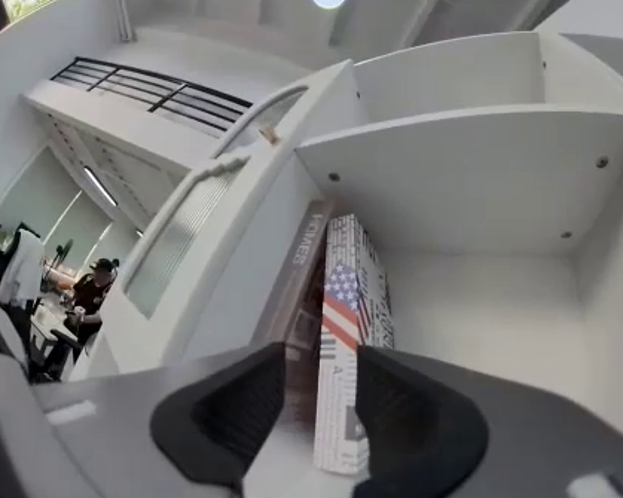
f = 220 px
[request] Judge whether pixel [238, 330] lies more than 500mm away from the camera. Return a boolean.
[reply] False
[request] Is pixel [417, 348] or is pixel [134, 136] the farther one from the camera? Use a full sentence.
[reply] Comparing pixel [417, 348] with pixel [134, 136], the object at greater depth is pixel [134, 136].
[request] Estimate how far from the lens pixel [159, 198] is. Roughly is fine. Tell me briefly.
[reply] The camera is separated from pixel [159, 198] by 3361mm.
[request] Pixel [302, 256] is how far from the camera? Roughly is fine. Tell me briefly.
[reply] The camera sees pixel [302, 256] at a depth of 263mm.
